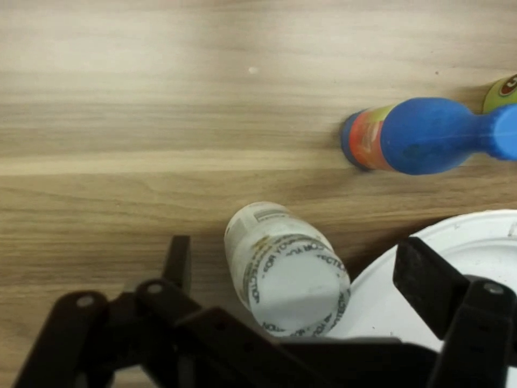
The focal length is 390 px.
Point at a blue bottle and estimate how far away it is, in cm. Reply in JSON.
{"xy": [413, 138], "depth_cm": 15.4}
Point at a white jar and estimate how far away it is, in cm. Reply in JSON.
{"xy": [289, 274], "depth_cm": 14.6}
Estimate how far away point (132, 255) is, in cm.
22.8
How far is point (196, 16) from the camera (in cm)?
21.4
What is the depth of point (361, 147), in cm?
19.7
